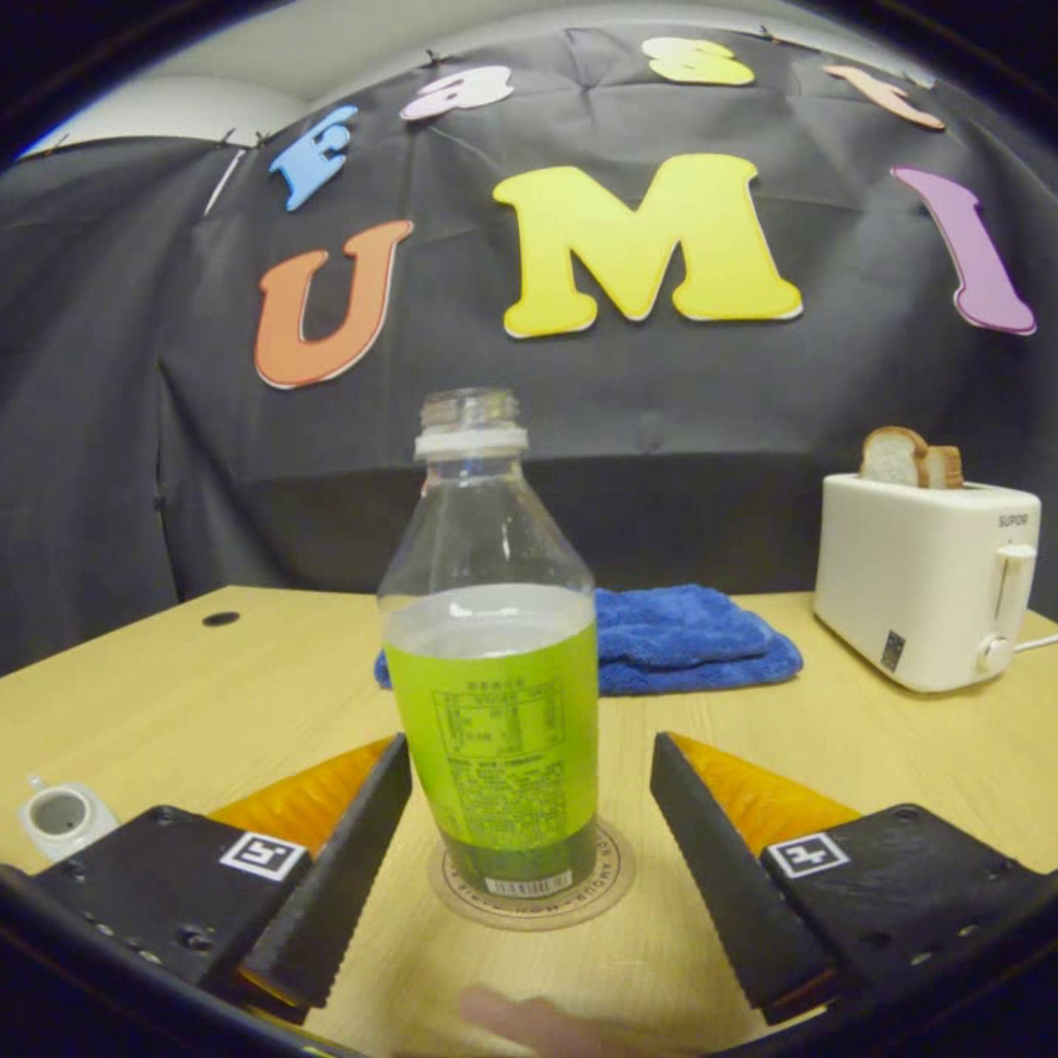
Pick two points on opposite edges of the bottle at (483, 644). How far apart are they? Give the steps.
Physical size: about 5.5 cm
Opposite edges: (385, 651), (595, 638)
Apparent size = sqrt((595 - 385)^2 + (651 - 638)^2) = 210 px
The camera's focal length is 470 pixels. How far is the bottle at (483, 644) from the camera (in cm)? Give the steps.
Distance = focal length * physical size / apparent size = 470 * 5.5 / 210 = 12.3 cm
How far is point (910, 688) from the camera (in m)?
0.249
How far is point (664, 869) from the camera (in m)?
0.160
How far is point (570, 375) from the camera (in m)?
0.516
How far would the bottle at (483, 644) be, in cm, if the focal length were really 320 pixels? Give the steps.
Distance = focal length * physical size / apparent size = 320 * 5.5 / 210 = 8.4 cm
